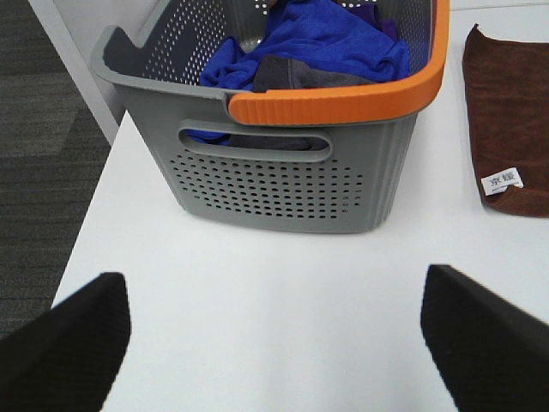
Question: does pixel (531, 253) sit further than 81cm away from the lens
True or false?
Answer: false

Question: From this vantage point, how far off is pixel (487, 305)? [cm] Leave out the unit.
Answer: 9.3

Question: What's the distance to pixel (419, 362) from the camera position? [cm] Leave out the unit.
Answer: 34.5

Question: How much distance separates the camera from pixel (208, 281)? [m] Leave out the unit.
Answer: 0.409

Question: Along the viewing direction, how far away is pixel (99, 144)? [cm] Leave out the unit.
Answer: 145.0

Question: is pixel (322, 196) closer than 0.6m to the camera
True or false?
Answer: true

